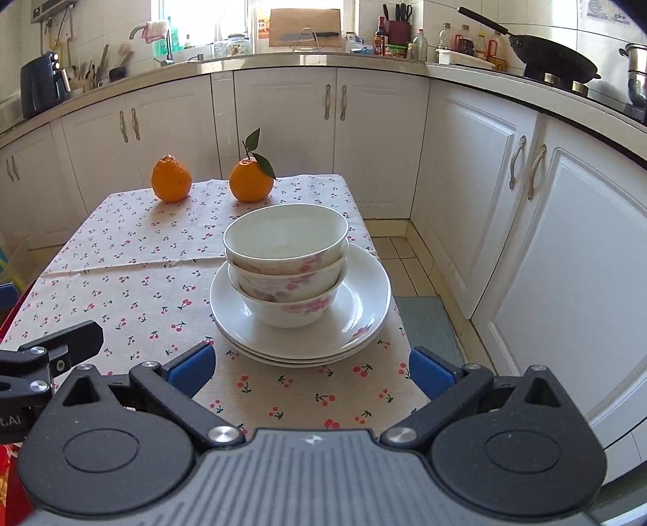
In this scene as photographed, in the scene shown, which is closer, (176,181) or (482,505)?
(482,505)

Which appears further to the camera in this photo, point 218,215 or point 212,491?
point 218,215

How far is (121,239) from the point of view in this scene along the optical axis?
446mm

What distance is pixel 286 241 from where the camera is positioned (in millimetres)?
293

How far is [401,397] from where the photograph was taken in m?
0.25

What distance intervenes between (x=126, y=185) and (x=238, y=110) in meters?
0.61

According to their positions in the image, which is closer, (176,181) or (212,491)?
(212,491)

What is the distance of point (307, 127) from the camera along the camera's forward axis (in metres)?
1.06

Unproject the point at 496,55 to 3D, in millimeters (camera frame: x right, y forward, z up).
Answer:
(873, 932, 1059)

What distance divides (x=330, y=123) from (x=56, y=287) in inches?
41.26

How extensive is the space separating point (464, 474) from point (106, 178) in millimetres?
1496

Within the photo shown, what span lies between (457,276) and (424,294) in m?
0.19

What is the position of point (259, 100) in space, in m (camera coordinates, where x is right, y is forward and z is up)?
(-0.199, 0.972, 0.662)

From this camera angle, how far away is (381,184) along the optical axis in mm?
1245

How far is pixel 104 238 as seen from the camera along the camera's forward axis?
1.467 ft

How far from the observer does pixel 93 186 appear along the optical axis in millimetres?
1086

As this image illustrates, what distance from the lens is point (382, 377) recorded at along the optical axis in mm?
268

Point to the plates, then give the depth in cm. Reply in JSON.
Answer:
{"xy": [366, 302], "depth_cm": 30.2}
